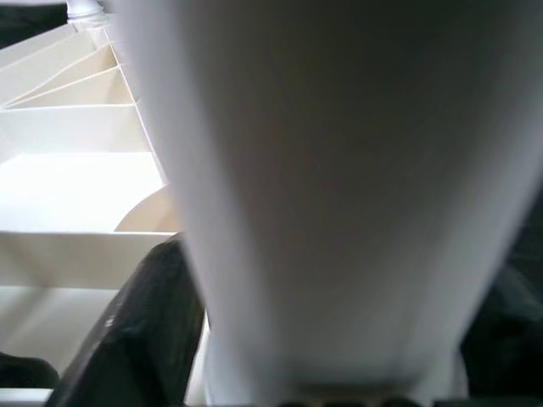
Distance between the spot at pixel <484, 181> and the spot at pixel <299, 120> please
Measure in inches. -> 1.1 inches
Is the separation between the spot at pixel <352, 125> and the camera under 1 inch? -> no
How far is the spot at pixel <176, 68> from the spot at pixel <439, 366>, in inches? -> 2.7 inches
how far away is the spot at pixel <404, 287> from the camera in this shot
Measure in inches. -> 2.3 inches
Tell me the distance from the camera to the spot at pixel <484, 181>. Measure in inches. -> 1.9 inches
